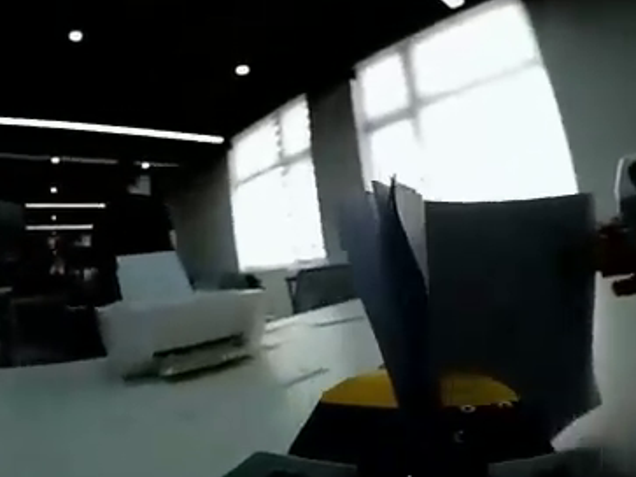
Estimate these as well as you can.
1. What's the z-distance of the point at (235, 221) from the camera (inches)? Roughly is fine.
192 in.
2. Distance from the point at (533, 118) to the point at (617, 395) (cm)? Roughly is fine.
Straight line: 235 cm.
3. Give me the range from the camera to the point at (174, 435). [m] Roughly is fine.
0.42 m, roughly.
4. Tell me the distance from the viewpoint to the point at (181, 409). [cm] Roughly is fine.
About 52 cm from the camera.
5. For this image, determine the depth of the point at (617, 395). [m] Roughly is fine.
Around 0.26 m.
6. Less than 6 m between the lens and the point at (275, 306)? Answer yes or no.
Yes
